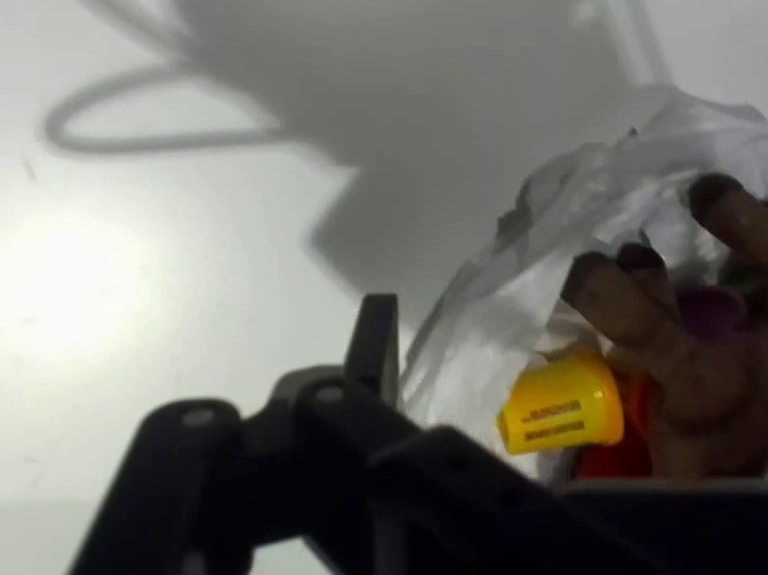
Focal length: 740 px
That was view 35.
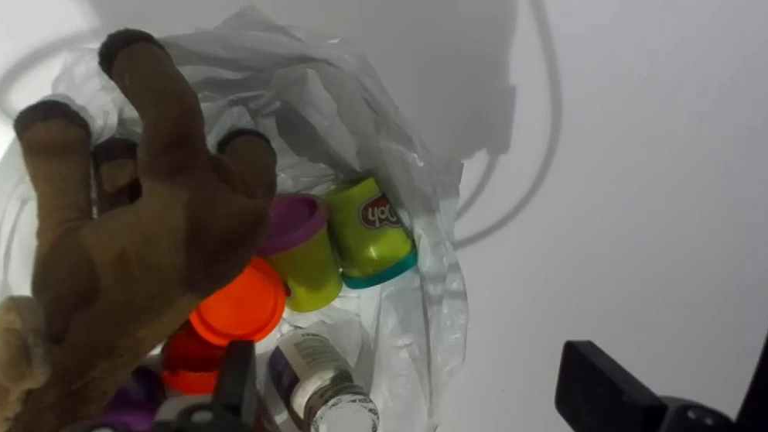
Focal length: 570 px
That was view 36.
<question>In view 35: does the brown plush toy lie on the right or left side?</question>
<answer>right</answer>
